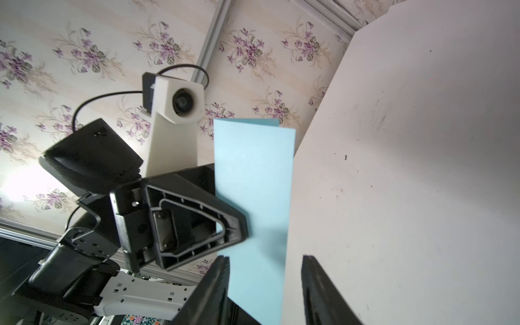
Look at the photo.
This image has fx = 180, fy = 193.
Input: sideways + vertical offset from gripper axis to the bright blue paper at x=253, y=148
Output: Shift 0.6 cm to the left and 4.7 cm up.
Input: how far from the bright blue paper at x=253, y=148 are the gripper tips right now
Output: 5.9 cm away.
